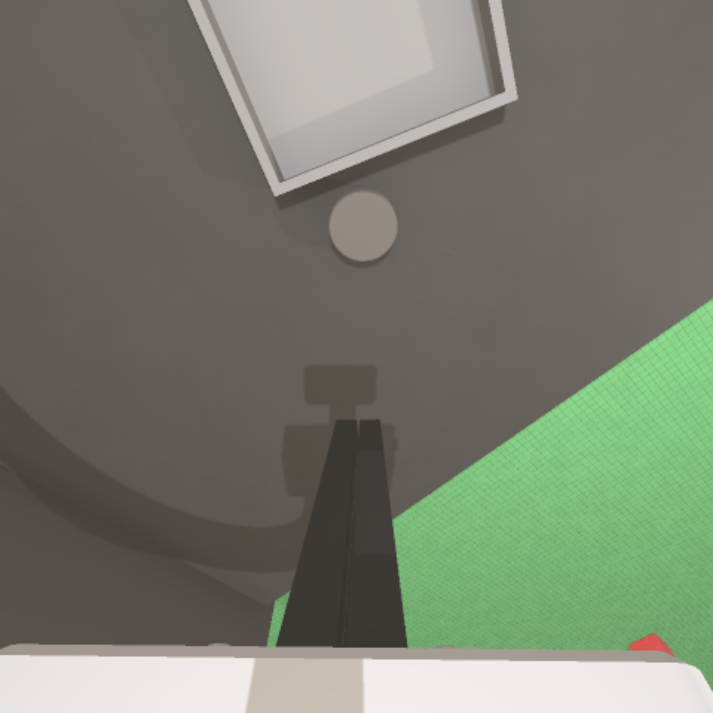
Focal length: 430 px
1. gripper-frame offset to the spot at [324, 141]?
Left by 3.7 cm, up by 6.9 cm, forward by 26.4 cm.
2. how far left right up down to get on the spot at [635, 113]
Right by 20.4 cm, up by 8.8 cm.
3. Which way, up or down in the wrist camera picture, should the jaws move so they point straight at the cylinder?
Up.
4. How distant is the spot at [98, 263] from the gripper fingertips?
35.3 cm.
